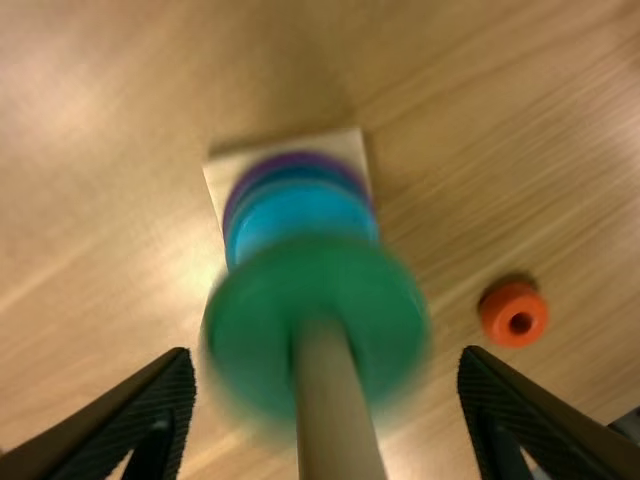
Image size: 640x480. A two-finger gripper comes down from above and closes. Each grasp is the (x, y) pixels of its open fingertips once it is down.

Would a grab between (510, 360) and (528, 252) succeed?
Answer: Yes

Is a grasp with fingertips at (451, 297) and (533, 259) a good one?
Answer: No

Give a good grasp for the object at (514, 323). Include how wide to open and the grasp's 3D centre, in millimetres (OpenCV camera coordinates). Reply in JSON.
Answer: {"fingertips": [[474, 344], [540, 274]], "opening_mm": 65, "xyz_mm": [125, 49, 265]}

